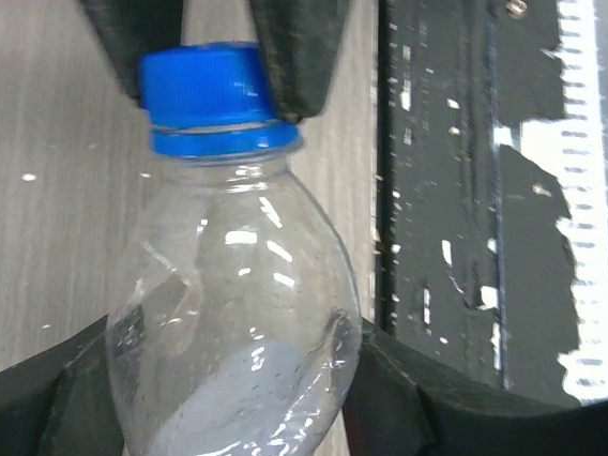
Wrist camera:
- Suppose you stand behind the camera facing the same way. Which shoulder, left or right, is the blue cap at (203, 82) farther from?
= right
- Was the camera aimed too far left to have the blue cap at (203, 82) centred?
= no
- Sorting by position in the frame with the lowest in the image listed first, which of the blue cap at (203, 82) or the blue-labelled bottle at (234, 318) comes first?
= the blue-labelled bottle
